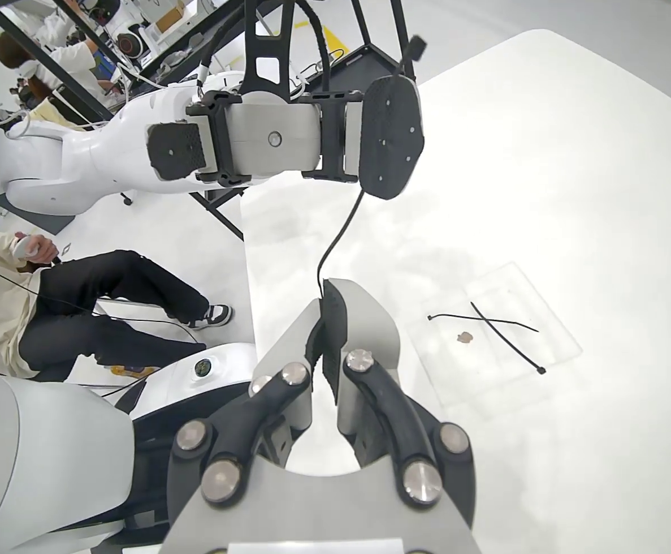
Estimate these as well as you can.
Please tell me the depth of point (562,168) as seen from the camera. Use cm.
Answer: 32.3 centimetres, roughly.
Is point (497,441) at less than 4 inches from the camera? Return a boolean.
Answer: False
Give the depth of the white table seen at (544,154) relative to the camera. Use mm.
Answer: 340 millimetres or so.
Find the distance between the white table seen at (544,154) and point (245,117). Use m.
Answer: I'd say 0.364 metres.
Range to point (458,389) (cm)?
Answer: Roughly 25.5 centimetres from the viewpoint.
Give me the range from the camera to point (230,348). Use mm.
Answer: Somewhere near 702 millimetres.
